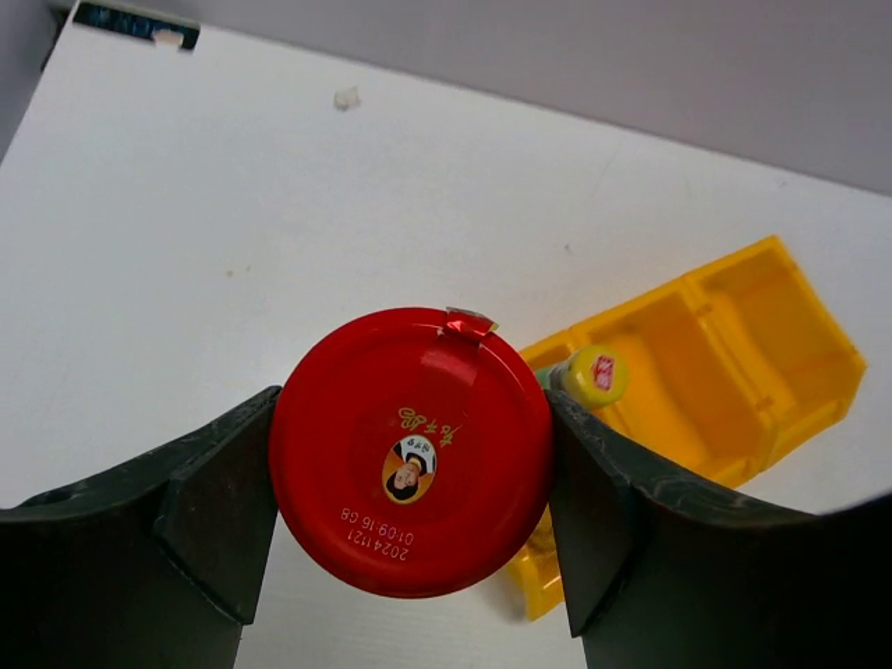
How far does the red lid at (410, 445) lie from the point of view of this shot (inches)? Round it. Somewhere near 5 in.
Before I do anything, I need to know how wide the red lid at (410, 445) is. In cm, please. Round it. It measures about 6 cm.
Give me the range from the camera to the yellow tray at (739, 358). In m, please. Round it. Around 0.44 m.
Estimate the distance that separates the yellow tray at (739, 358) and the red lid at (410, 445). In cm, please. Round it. The distance is about 41 cm.
